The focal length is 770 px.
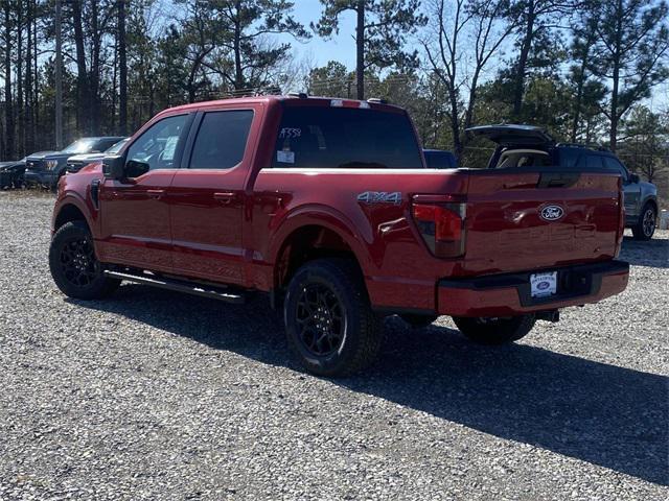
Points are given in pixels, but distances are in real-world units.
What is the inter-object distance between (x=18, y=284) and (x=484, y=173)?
20.2 ft

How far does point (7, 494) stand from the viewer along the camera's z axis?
137 inches

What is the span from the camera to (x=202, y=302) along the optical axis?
25.5ft

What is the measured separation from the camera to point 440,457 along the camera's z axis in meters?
3.95

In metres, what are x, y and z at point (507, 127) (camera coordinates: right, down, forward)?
(1.22, -0.87, 5.45)

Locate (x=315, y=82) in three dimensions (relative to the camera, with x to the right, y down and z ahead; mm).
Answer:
(-1102, -9562, 44125)

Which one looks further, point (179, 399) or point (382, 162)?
point (382, 162)

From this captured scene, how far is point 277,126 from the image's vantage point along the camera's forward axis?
5824 mm

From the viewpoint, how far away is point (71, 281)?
7836 millimetres

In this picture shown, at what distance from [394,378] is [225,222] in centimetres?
176

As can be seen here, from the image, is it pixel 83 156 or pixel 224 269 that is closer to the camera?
pixel 224 269

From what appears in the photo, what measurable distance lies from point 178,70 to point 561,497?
34.9 m

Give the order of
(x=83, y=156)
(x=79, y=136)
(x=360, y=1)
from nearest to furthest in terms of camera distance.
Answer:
(x=83, y=156) < (x=360, y=1) < (x=79, y=136)

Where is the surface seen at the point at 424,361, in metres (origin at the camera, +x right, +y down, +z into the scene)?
(0.67, 0.83, 5.77)

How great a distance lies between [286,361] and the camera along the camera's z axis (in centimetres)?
571

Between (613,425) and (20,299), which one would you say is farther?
(20,299)

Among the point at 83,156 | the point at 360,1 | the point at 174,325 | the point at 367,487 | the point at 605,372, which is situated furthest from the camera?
the point at 360,1

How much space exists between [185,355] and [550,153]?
3419 mm

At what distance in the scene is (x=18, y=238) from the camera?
1329 centimetres

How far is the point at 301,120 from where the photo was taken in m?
5.96

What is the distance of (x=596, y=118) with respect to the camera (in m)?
33.8

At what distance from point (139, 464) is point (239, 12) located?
3177 cm

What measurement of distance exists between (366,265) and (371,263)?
0.05 meters
